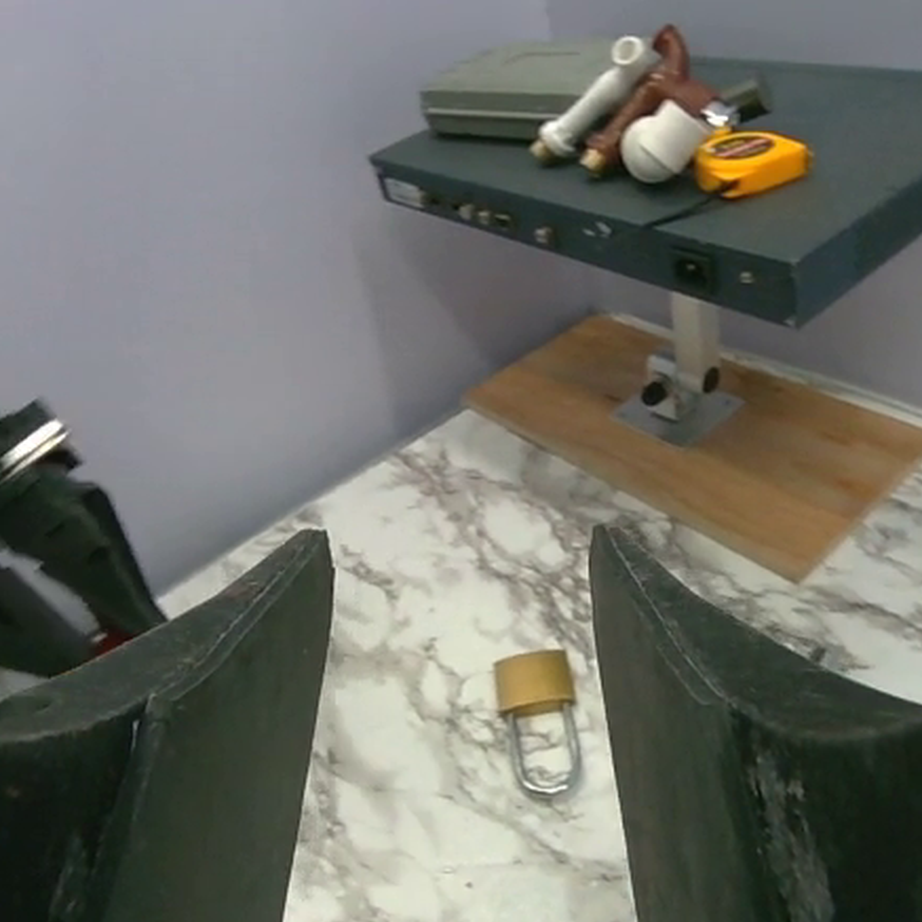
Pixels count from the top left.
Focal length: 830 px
Physically, the brass padlock is about 10.9 centimetres in length.
Side to side, the width of the brass padlock is about 4.6 centimetres.
Seen from the camera, the brass padlock lies at a depth of 60.7 centimetres.
